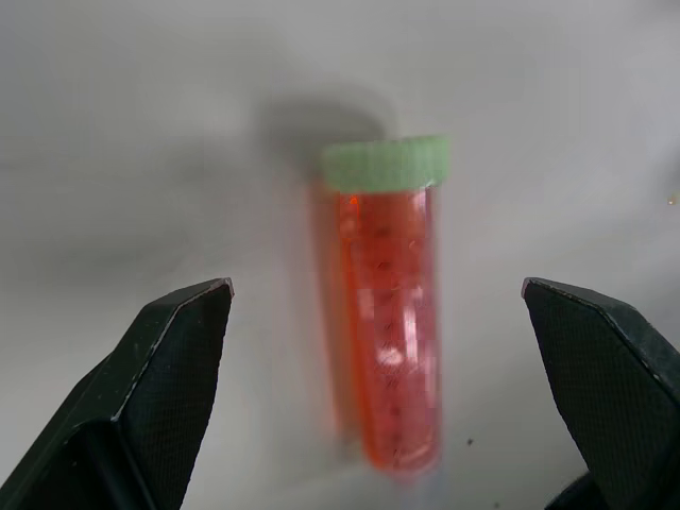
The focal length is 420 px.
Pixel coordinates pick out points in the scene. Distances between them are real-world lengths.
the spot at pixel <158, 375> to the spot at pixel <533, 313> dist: 80 mm
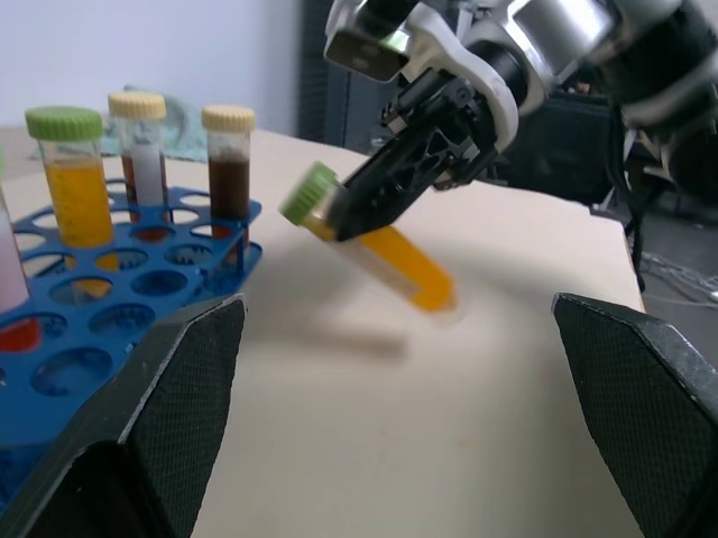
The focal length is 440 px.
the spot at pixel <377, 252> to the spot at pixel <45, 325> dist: 173 mm
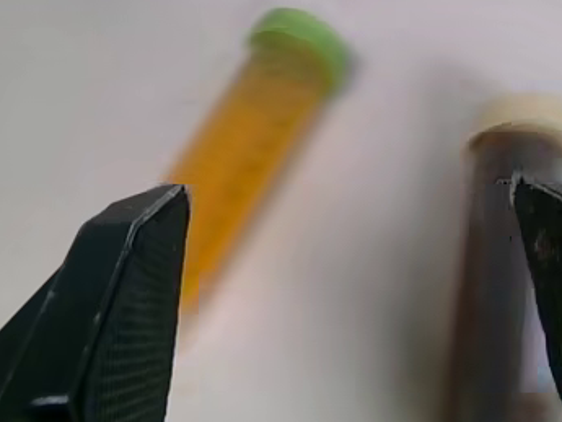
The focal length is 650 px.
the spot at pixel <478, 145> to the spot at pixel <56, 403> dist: 156 mm
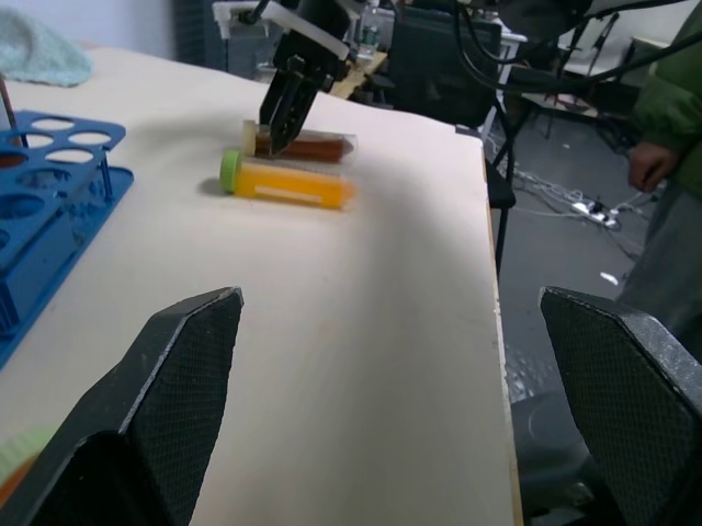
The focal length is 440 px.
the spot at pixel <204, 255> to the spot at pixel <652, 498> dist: 266 mm
